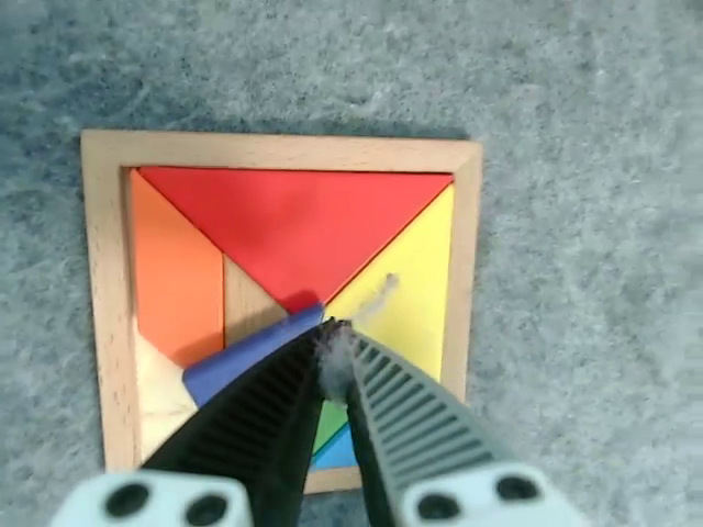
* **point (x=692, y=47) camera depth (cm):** 18.3
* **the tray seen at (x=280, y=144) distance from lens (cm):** 14.9
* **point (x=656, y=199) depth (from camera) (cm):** 19.0
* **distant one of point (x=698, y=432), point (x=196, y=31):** point (x=698, y=432)
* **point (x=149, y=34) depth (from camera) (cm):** 14.4
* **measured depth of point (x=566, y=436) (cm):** 20.0
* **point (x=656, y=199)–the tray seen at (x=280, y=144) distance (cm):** 14.4
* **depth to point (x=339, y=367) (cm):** 11.4
